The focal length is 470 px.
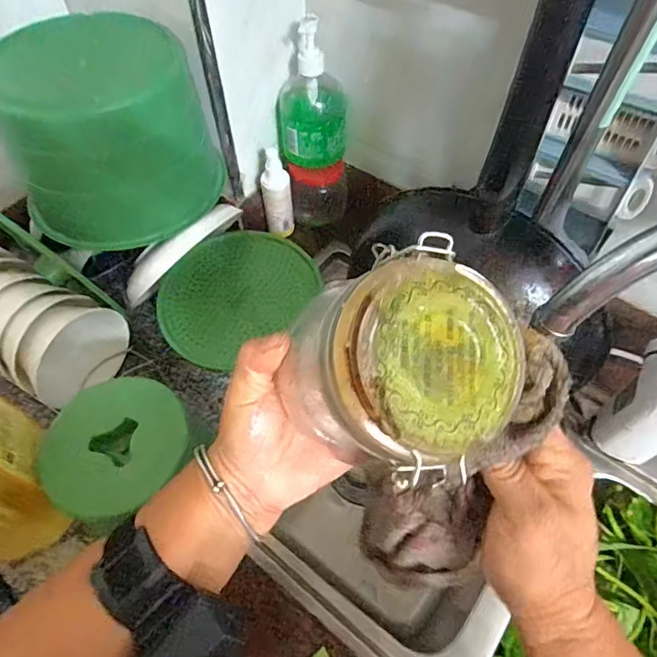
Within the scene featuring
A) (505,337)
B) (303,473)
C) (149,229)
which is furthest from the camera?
(149,229)

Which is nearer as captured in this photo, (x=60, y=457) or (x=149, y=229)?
(x=60, y=457)

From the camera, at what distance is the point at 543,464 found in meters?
0.234

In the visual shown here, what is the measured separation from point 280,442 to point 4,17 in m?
0.603

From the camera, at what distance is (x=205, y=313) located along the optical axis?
524 millimetres

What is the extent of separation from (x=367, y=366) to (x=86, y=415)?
13.11 inches

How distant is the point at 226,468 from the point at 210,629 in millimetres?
254

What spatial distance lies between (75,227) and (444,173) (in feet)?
1.409

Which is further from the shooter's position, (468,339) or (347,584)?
(347,584)

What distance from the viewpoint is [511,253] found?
421mm

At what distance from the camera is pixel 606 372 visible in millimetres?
588

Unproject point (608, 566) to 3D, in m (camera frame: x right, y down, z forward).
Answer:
(0.341, 0.290, 0.578)

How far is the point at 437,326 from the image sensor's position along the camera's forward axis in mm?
208

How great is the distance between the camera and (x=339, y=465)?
0.300 m

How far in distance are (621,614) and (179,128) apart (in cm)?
70.9

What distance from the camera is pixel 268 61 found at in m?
0.552

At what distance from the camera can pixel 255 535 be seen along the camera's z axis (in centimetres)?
29.5

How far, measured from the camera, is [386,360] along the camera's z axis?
19.8 cm

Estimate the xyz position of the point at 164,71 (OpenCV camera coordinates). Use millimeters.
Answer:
(-143, -224, 412)

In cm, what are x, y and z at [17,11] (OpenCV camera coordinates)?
(-36.1, -36.8, 54.7)

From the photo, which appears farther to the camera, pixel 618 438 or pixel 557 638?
pixel 618 438

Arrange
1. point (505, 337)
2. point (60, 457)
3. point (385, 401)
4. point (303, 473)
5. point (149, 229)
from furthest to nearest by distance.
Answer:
point (149, 229) > point (60, 457) > point (303, 473) > point (505, 337) > point (385, 401)

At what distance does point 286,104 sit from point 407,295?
0.477m
